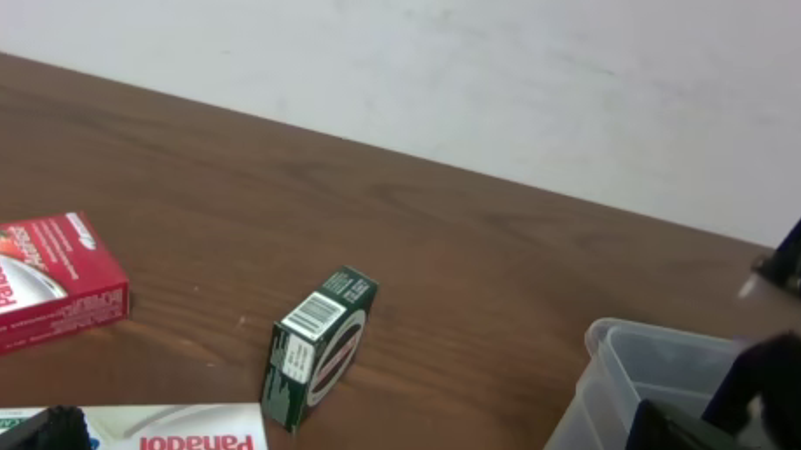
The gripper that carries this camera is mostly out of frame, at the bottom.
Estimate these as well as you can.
Which way is the red box at (21,281) from the fingertips, left or right, and how far?
Answer: left 16.6 centimetres
After a 29 centimetres push forward along its pointing axis, is the end effector still shy of the small green box at (316,335)? Write 1 for yes and 0 for no.
Answer: 0
Relative to the gripper, how far over to the left or right is the small green box at (316,335)?
Answer: left 1.3 centimetres
fingertips to the container at (653,361), forward component along the approach axis only?
Answer: 14.2 centimetres
How should I move, left or right, to get my gripper in line with the container at (653,361)?
Answer: right
Quick one: depth of the red box at (21,281)?
Answer: 28.9 centimetres
